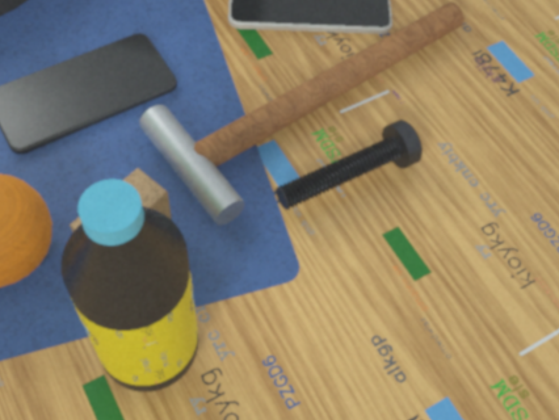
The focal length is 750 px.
### What's the range from the camera to the bolt seen at (x=354, y=166)? A rough figure will do.
About 23 inches.

### Need depth of the hammer seen at (x=281, y=113) from the camera. A rough figure will do.
About 24 inches.

### Find the depth of the phone seen at (x=309, y=1). A rough figure will do.
About 27 inches.

